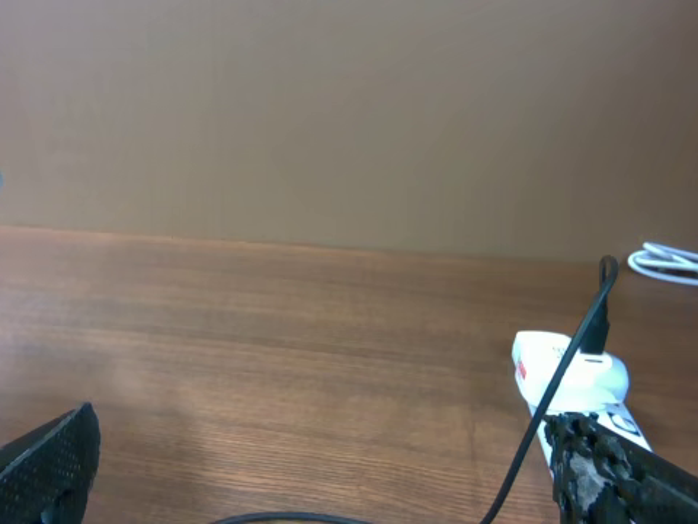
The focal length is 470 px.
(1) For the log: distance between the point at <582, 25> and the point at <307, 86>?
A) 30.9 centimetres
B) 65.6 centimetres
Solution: A) 30.9 centimetres
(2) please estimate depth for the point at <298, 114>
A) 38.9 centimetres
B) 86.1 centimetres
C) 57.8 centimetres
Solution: C) 57.8 centimetres
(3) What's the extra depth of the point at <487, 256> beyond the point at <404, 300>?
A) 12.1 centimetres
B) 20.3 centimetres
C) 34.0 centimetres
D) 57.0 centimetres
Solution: A) 12.1 centimetres
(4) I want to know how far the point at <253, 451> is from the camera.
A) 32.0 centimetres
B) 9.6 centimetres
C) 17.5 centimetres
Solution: A) 32.0 centimetres
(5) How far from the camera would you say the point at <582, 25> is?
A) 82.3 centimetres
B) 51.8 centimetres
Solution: B) 51.8 centimetres
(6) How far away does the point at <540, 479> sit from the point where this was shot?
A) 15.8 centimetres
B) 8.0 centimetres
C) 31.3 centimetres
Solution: C) 31.3 centimetres
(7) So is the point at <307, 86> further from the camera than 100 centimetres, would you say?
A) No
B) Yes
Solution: A) No
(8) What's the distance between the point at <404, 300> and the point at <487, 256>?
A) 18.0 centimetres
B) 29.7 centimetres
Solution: A) 18.0 centimetres
